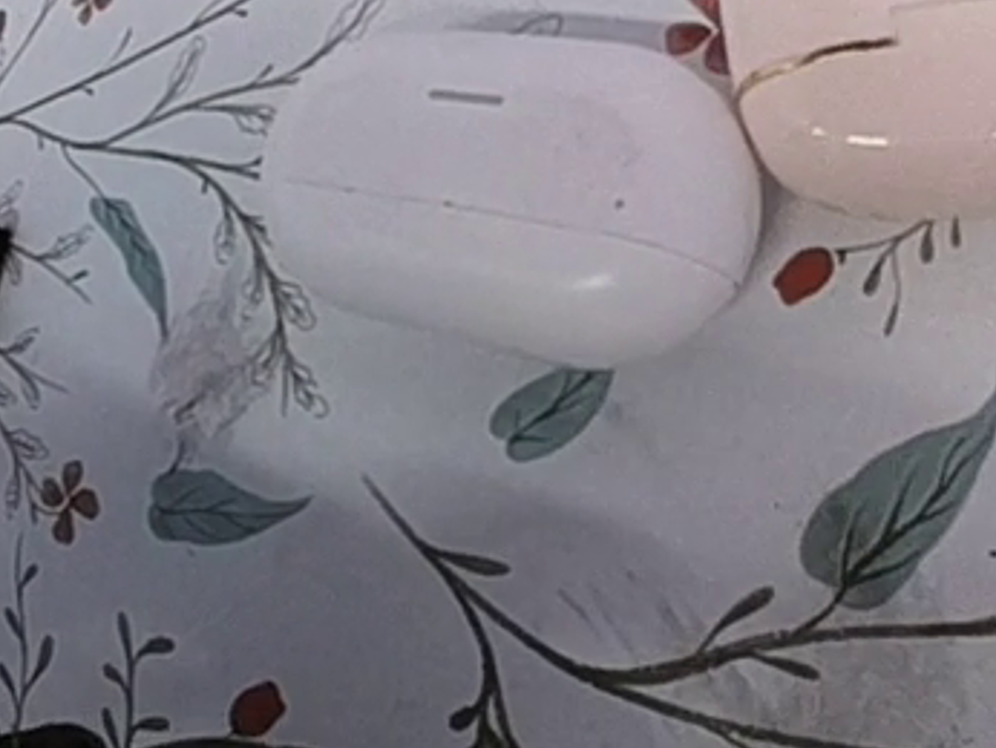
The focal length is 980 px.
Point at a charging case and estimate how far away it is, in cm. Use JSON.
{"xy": [545, 199], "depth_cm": 10.4}
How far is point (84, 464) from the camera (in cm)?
17.2
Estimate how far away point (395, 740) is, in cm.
13.4
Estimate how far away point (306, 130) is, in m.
0.123
